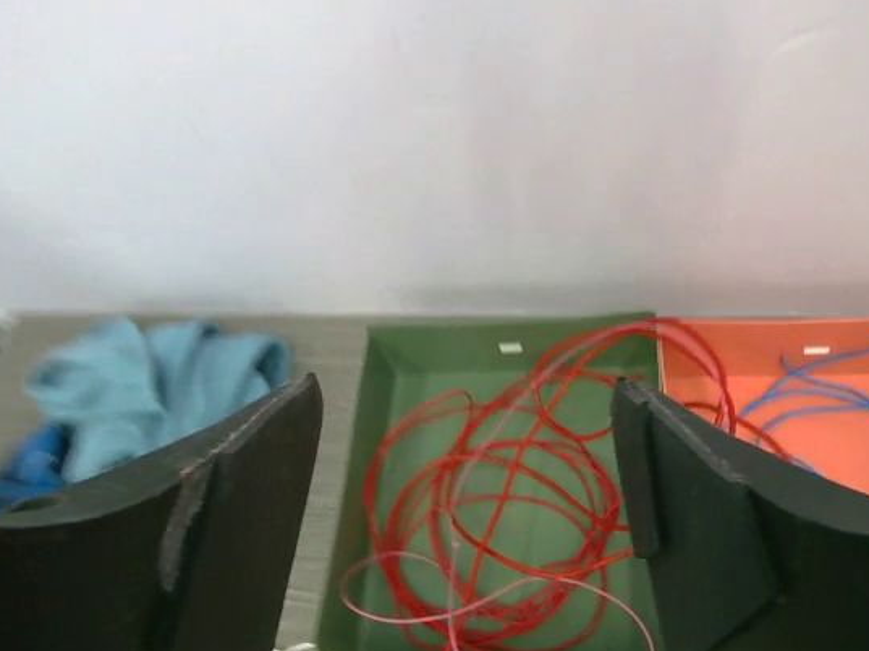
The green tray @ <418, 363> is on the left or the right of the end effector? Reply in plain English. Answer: Relative to my fingers, the green tray @ <418, 363> is on my left.
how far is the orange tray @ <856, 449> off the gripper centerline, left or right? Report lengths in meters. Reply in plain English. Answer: The lateral offset of the orange tray @ <856, 449> from the gripper fingertips is 0.224m to the right.
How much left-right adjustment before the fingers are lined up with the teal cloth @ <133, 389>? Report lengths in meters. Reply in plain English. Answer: The left/right gap between the gripper fingers and the teal cloth measures 0.215m to the left.
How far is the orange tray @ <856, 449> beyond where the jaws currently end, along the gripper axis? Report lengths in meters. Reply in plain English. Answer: Depth-wise, along the approach, the orange tray @ <856, 449> lies in front of the fingers by 0.099m.
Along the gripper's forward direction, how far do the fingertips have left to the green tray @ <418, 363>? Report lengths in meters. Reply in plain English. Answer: The forward distance from the fingertips along the tool axis to the green tray @ <418, 363> is 0.182m.
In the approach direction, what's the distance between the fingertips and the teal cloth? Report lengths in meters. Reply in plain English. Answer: The axial distance from the jaws to the teal cloth is 0.138m.
